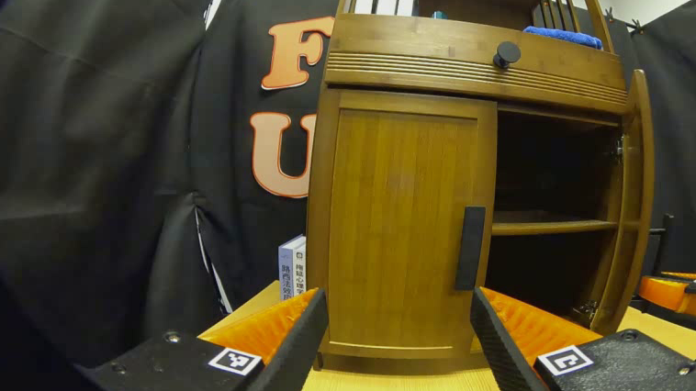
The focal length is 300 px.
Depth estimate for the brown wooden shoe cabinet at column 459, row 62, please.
I'd say 39 centimetres.
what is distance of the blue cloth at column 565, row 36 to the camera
Approximately 37 centimetres.
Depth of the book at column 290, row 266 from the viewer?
Looks like 68 centimetres.
